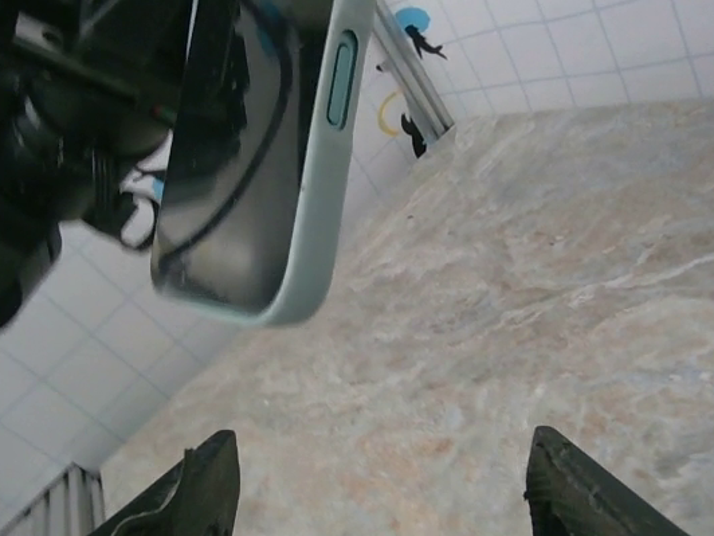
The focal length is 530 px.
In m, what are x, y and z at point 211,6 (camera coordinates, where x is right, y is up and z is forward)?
(-0.042, 0.075, 0.150)

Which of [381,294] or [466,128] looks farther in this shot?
[466,128]

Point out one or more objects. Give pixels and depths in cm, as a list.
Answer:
- case [308,169]: 10.5 cm

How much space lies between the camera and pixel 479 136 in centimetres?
73.0

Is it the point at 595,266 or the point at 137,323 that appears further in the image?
the point at 137,323

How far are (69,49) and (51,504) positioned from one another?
0.676 meters

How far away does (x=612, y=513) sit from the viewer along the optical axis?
0.062m

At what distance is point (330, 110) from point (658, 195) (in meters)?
0.422

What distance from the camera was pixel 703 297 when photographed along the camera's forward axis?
1.113 feet

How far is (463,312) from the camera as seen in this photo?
473 millimetres

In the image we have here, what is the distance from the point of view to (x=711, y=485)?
26.0 centimetres

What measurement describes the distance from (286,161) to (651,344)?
317 millimetres

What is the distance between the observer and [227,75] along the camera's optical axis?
133 mm

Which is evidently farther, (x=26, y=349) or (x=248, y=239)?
(x=26, y=349)

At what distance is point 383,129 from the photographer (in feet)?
2.751

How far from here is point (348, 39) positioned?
0.354 feet

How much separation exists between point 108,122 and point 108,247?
1.721ft

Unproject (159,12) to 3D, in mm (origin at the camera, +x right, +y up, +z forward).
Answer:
(-61, 79, 162)
